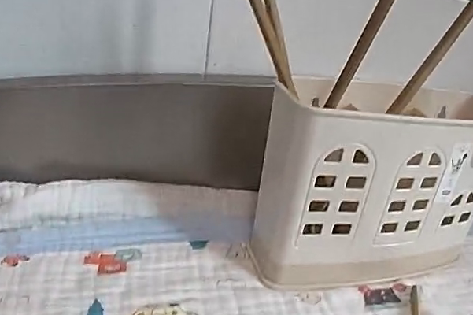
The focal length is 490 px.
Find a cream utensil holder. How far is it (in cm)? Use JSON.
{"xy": [363, 198], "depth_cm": 32.2}
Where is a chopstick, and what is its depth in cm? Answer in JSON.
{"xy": [415, 84], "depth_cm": 28.9}
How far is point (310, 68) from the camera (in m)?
0.434
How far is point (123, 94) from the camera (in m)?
0.375
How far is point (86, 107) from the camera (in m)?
0.373
